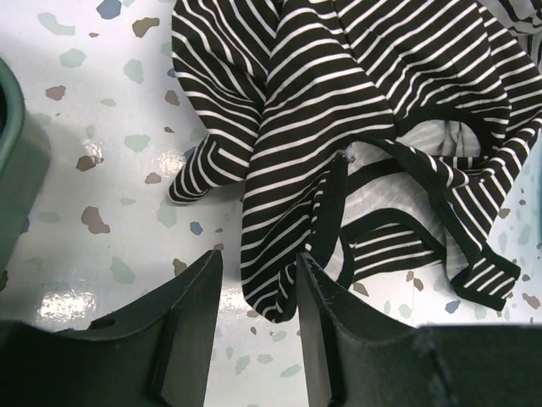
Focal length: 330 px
<question>If the bold-striped garment @ column 377, row 122 is the target, which direction of camera turn would worsen the aim, right or left?
A) right B) left</question>
<answer>B</answer>
<question>Which half of the picture (right or left) would you mask so that the part of the bold-striped garment @ column 377, row 122 stays visible?
A) right B) left</question>
<answer>B</answer>
